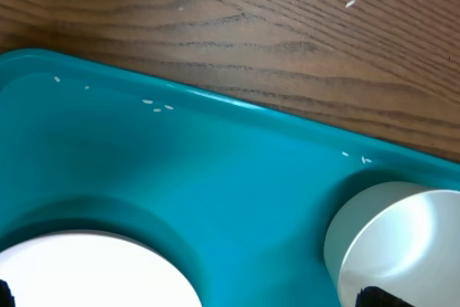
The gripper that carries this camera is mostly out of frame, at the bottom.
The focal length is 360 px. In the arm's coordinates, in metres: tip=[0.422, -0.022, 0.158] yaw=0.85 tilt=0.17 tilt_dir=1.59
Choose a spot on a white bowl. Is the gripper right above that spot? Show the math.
White bowl: pixel (413, 236)
Where the gripper would land: (155, 143)
Gap right in the image: about 0.207 m
Gap up in the image: about -0.081 m
Image right, in the arm's axes = (cos(yaw), sin(yaw)) = (cos(0.85), sin(0.85)) = (0.660, 0.751)
Image up, in the arm's axes = (-sin(yaw), cos(yaw)) = (-0.751, 0.660)
Move = gap right * image right + gap up * image up = 0.207 * (0.660, 0.751) + (-0.081) * (-0.751, 0.660) = (0.197, 0.102) m
New position = tip + move = (0.422, -0.022) + (0.197, 0.102) = (0.619, 0.080) m
Length of the move = sqrt(0.197^2 + 0.102^2) = 0.222 m
Lined up (within 0.02 m)? 0.222 >= 0.02, so no
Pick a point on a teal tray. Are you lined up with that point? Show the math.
Teal tray: pixel (217, 178)
Where the gripper would land: (155, 143)
Gap right in the image: about 0.044 m
Gap up in the image: about -0.026 m
Image right, in the arm's axes = (cos(yaw), sin(yaw)) = (cos(0.85), sin(0.85)) = (0.660, 0.751)
Image up, in the arm's axes = (-sin(yaw), cos(yaw)) = (-0.751, 0.660)
Move = gap right * image right + gap up * image up = 0.044 * (0.660, 0.751) + (-0.026) * (-0.751, 0.660) = (0.049, 0.016) m
New position = tip + move = (0.422, -0.022) + (0.049, 0.016) = (0.471, -0.006) m
Length of the move = sqrt(0.049^2 + 0.016^2) = 0.052 m
Lined up (within 0.02 m)? 0.052 >= 0.02, so no
